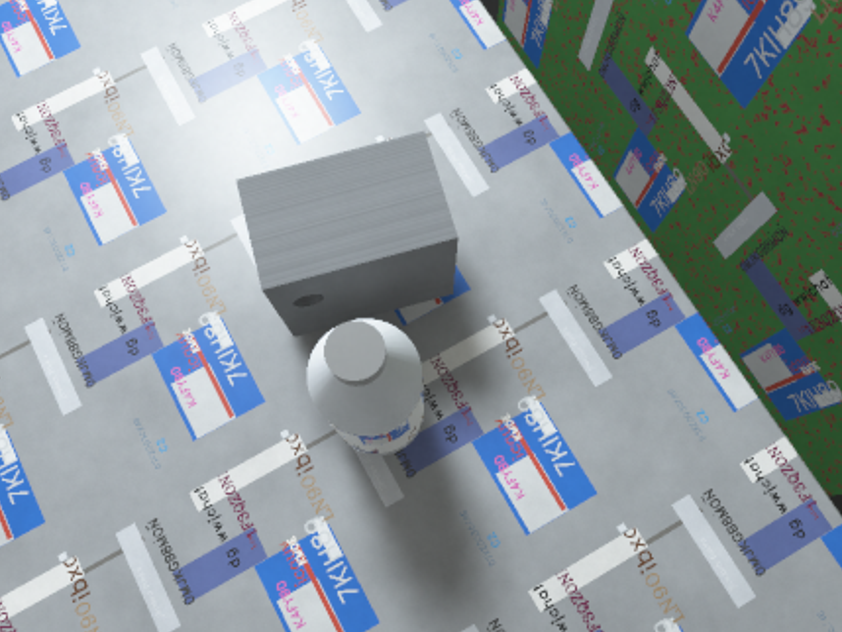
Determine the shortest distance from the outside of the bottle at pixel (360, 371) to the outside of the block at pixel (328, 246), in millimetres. 38 mm
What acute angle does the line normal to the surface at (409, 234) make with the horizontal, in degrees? 90 deg
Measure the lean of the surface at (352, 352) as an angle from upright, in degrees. 90 deg
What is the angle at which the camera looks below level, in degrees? 73 deg
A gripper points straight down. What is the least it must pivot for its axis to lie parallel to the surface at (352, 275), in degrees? 1 deg
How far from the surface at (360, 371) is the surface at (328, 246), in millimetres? 118 mm
